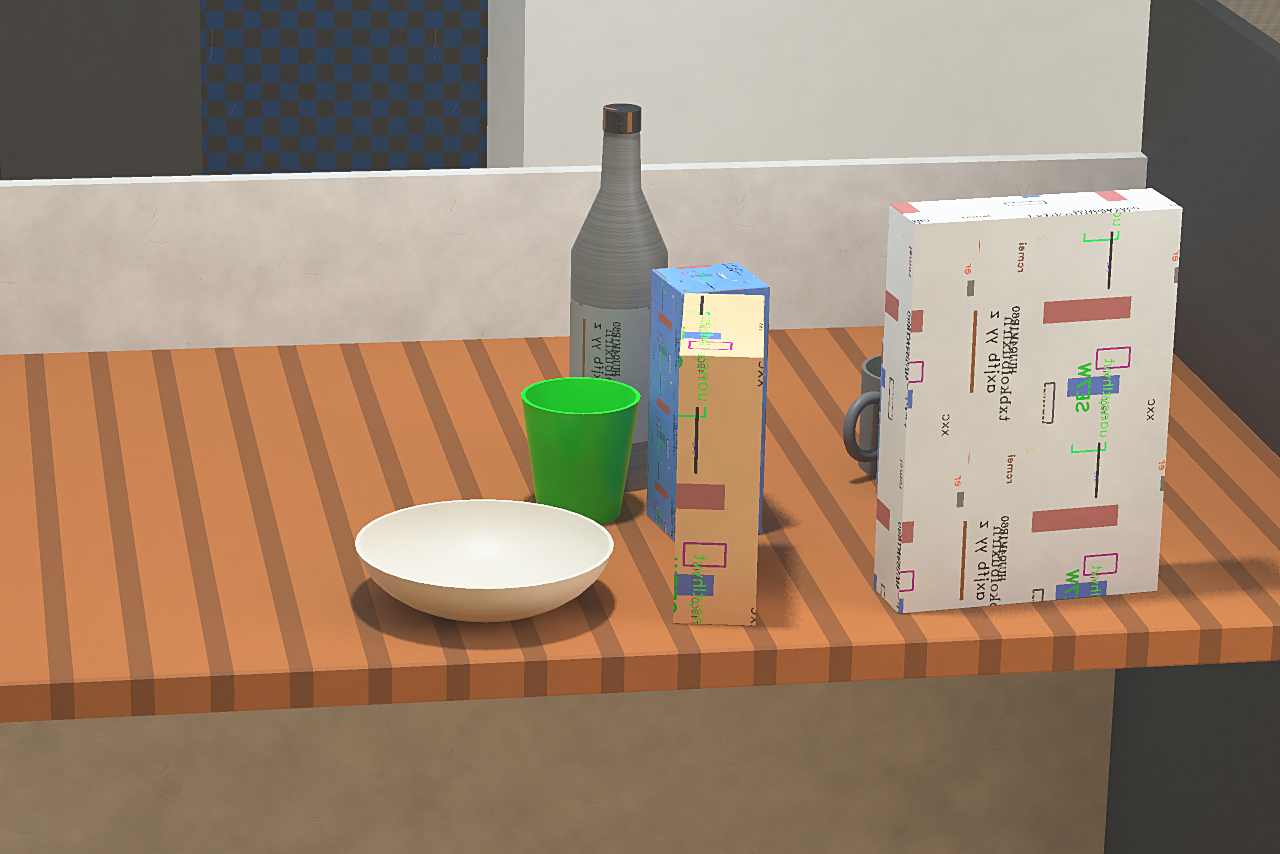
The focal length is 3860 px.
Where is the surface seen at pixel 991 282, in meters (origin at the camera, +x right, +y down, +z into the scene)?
(0.249, -0.102, 2.736)

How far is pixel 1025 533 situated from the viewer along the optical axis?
2806 mm

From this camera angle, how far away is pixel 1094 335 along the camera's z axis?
277.2 cm

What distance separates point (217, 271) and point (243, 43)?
2.874 meters

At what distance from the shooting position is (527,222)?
3391mm

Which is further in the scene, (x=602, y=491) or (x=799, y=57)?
(x=799, y=57)

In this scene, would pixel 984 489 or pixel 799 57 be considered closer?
pixel 984 489

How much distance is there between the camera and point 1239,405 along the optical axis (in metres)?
3.245

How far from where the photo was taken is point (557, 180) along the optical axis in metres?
3.384

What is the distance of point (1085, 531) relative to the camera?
282.0 cm

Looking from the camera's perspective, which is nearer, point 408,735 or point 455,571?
point 455,571

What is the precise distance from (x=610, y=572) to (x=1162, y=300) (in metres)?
0.454

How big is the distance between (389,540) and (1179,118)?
92.0 centimetres

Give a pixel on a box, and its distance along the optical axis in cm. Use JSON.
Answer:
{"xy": [718, 459], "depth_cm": 273.1}

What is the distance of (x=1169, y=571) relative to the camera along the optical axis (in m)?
2.894

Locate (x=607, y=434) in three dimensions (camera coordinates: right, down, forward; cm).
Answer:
(-2.5, 0.6, 293.4)

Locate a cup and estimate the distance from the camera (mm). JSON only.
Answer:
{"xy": [580, 443], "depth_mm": 2931}

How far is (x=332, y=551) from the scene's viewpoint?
9.513 ft

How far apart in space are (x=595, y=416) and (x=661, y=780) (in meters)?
0.745
